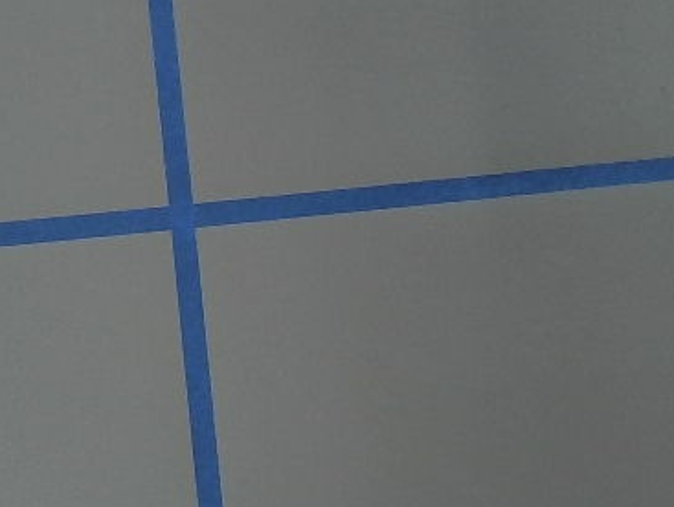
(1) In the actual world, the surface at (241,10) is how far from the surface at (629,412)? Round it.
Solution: 23 centimetres
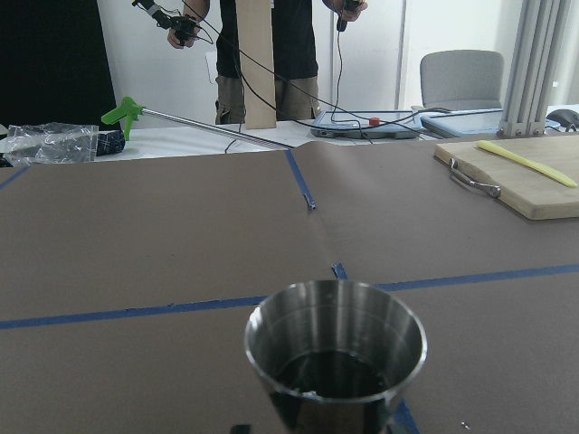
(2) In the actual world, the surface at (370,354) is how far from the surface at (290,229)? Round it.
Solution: 26 centimetres
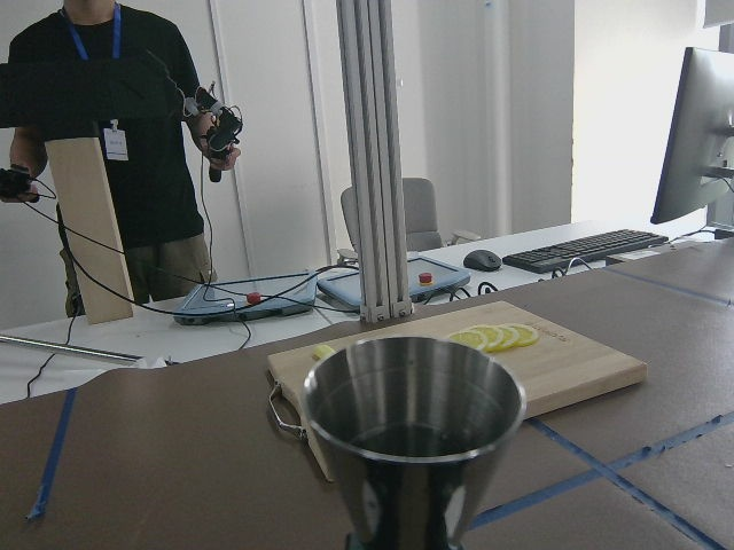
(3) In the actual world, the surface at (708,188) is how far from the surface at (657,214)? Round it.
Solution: 23 centimetres
